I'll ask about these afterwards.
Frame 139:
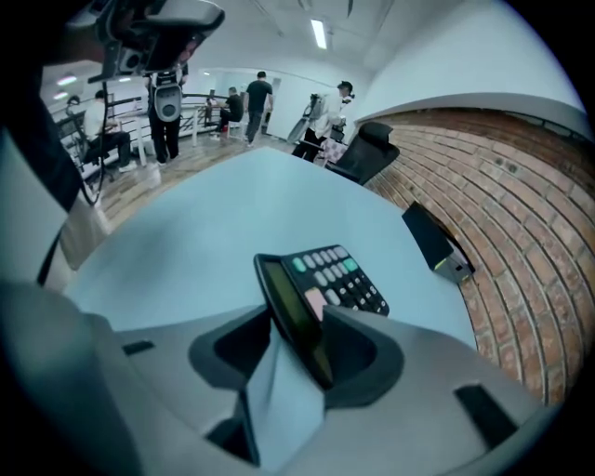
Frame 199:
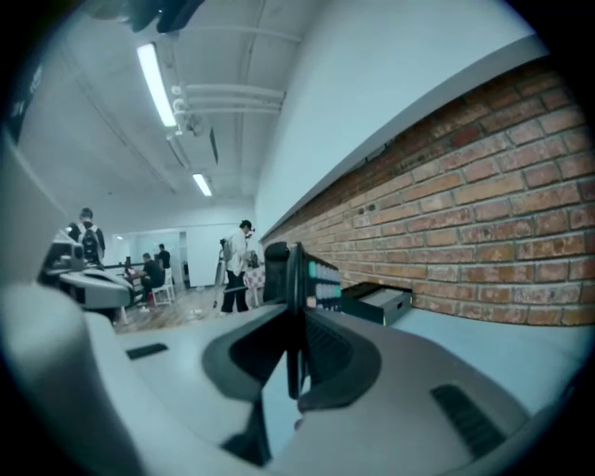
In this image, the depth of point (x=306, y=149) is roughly 87.1 cm.
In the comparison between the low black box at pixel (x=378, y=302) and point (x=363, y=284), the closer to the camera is the low black box at pixel (x=378, y=302).
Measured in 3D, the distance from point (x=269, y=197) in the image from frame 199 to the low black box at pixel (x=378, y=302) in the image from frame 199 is 200.8 cm.
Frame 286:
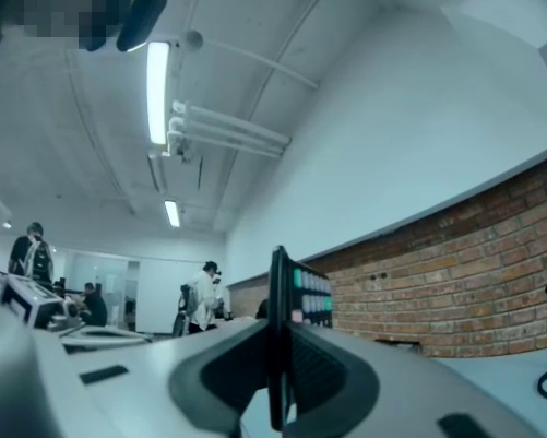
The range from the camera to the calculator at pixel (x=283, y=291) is 9.9 cm.
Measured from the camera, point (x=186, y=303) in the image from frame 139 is 9.9 cm away.
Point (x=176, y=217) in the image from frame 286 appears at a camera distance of 342.6 cm.
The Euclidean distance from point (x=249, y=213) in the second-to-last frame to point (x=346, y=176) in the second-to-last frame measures 429.6 cm.
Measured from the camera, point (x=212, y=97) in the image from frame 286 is 176.0 cm away.
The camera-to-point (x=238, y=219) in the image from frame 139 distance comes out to 18.7 cm.
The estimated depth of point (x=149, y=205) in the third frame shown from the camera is 371.9 cm.
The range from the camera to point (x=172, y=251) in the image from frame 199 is 379.2 cm.
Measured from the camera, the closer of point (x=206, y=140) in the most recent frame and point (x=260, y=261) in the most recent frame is point (x=206, y=140) in the most recent frame.
